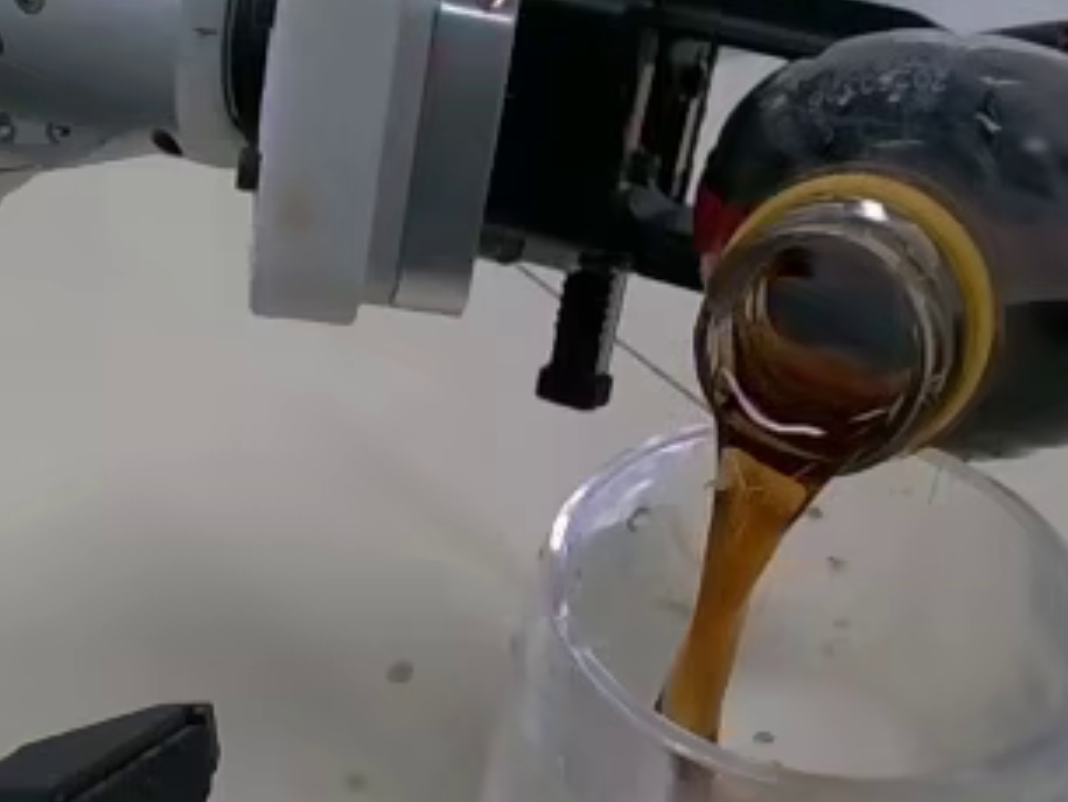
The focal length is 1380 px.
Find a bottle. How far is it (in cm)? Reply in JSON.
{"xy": [968, 246], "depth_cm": 13.6}
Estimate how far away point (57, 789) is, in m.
0.077
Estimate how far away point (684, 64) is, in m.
0.190
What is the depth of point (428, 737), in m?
0.357
